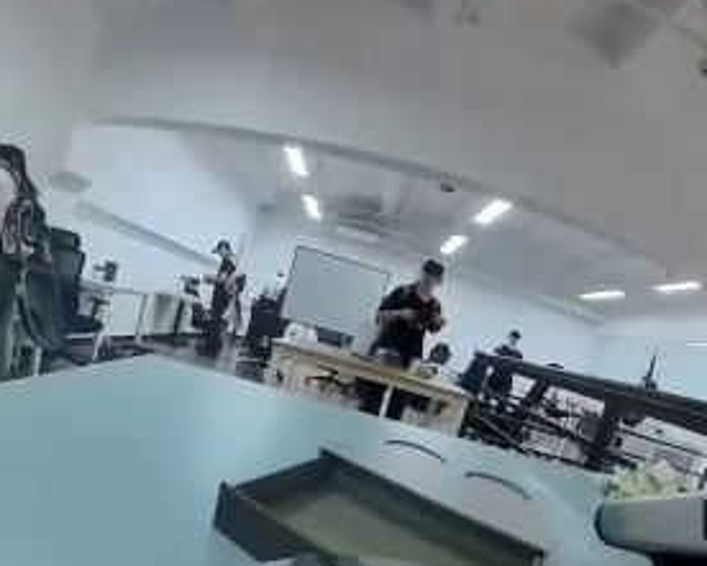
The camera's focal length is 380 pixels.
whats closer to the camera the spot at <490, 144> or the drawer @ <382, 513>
drawer @ <382, 513>
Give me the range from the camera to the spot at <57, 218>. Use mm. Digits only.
2819
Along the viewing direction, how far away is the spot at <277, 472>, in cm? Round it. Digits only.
31
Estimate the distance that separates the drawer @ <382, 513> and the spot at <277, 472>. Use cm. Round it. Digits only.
12
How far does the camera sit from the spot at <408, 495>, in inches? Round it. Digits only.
13
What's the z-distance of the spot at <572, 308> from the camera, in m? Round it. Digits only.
5.82
